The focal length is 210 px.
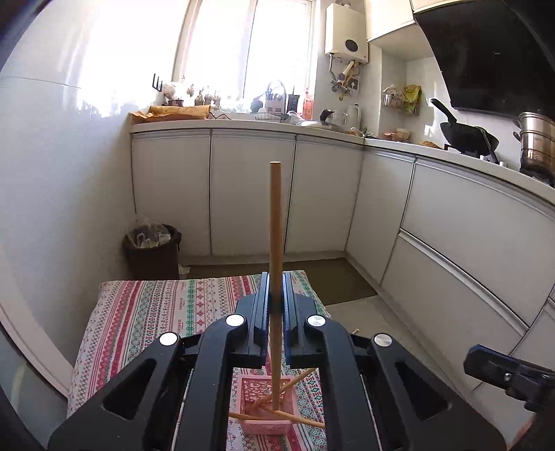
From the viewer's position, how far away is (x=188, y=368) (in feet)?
0.208

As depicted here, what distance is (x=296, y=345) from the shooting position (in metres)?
0.070

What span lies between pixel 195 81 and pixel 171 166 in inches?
36.19

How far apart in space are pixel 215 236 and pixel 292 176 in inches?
19.46

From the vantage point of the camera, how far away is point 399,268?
33.17 inches

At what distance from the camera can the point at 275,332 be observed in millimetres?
109

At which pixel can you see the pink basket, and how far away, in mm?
[267,409], 205 mm

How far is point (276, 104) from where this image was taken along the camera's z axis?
1335 millimetres

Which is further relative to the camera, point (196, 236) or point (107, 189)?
point (196, 236)

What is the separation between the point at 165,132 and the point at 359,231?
1132mm

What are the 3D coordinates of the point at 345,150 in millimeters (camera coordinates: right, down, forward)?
(363, -407, 1048)

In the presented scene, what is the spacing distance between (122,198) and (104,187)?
17.5 cm

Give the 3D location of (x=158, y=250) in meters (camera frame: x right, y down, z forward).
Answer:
(-0.474, 0.092, 0.753)

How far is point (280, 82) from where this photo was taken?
4.300 feet

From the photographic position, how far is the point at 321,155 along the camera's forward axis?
1.033 metres

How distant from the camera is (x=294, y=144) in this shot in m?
0.980

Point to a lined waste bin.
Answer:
(152,246)

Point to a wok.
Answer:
(468, 133)

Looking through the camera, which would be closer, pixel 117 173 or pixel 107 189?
pixel 107 189

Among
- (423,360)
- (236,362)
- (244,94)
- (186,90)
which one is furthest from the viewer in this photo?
(244,94)
